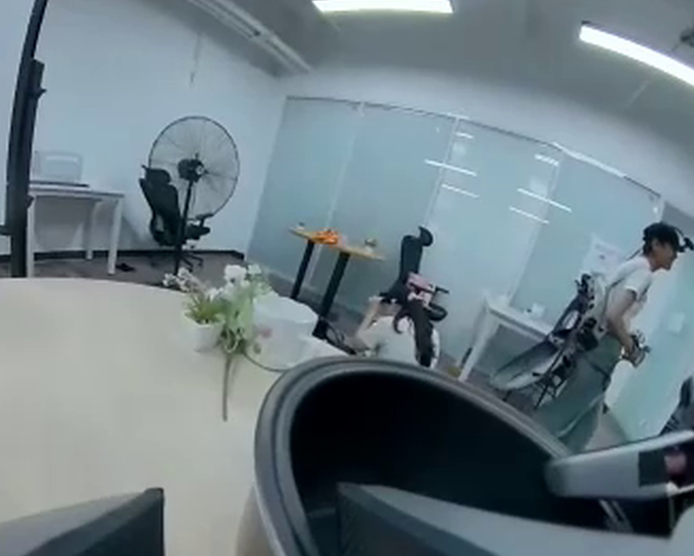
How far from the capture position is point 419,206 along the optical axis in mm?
3616

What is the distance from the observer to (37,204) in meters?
1.878

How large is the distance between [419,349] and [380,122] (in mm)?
2934

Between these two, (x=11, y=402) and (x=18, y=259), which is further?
(x=18, y=259)

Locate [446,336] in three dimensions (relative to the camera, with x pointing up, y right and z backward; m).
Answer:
(-0.602, 1.088, -3.513)

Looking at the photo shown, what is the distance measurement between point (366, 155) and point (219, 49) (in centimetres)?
205.0

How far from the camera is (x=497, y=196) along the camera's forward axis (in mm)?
3336

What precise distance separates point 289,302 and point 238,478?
0.982 ft

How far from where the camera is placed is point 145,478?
0.614 ft

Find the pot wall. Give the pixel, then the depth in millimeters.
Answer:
(287, 508), 95 millimeters

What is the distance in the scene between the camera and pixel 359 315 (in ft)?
12.361

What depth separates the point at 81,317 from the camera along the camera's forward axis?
369 mm

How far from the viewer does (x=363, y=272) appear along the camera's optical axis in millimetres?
3859

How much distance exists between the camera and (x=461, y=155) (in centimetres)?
344.8

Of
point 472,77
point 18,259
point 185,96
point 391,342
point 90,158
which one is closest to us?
point 18,259

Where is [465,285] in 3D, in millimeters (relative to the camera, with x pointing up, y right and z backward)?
(-58, 1242, -3451)

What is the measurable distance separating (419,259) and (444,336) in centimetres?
87.1

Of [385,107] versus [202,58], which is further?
[385,107]
